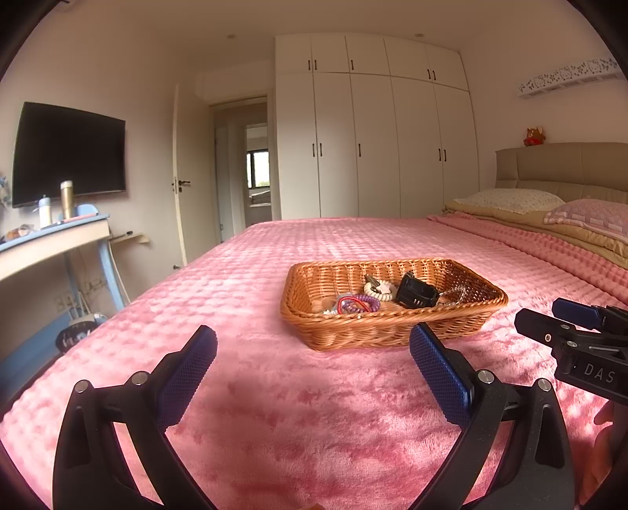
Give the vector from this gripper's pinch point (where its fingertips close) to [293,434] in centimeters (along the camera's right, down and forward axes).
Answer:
(-1.6, 10.4, 2.4)

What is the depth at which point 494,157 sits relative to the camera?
1711mm

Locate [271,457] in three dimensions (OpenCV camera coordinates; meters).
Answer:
(-0.031, 0.146, 0.132)

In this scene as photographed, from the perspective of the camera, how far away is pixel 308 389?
207 mm

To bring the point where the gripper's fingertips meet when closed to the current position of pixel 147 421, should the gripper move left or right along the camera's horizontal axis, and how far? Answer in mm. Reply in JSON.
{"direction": "left", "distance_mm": 46}

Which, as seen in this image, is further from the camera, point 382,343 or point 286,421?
point 382,343

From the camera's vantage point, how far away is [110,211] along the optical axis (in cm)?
120.9

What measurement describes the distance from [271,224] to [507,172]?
1854mm

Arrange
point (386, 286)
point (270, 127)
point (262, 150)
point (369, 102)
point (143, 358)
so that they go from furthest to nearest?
point (262, 150), point (270, 127), point (369, 102), point (386, 286), point (143, 358)

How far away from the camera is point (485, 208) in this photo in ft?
3.653

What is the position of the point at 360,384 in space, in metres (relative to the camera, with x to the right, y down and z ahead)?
(0.046, 0.122, 0.210)

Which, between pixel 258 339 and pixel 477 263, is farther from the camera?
pixel 477 263

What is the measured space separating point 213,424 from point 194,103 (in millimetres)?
2884

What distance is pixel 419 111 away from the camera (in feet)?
6.169

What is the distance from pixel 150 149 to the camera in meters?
1.531

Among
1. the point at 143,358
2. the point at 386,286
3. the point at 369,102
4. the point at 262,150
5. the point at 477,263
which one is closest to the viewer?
the point at 143,358

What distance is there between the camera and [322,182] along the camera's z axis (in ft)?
6.883

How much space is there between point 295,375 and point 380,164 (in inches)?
85.41

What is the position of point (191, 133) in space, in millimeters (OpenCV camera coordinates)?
(-1289, -1333, 2060)

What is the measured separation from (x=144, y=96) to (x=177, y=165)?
0.779 meters

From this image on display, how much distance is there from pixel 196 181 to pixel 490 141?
3101 mm

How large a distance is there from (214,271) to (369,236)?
1.939ft

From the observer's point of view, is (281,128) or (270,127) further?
(270,127)

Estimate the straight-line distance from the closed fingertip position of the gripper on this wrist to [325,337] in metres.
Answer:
0.130

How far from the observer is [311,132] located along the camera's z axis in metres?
1.967

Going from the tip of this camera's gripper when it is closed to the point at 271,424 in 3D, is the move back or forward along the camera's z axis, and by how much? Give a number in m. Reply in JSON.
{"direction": "forward", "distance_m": 0.034}

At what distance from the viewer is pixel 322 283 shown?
40.0cm
